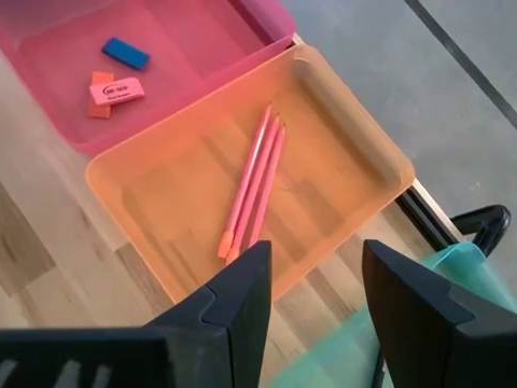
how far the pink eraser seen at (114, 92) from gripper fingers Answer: 13.5 in
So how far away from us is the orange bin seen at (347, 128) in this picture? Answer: 15.8 in
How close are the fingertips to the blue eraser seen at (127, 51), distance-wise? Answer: 14.9 in
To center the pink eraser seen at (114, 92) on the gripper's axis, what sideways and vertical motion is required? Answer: left by 7.6 in / up by 1.2 in
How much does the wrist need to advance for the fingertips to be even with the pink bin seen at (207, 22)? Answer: 15.0 in
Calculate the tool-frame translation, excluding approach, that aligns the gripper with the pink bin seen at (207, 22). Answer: left by 4.4 in / up by 4.2 in
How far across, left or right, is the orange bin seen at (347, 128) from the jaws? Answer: right by 2.2 in
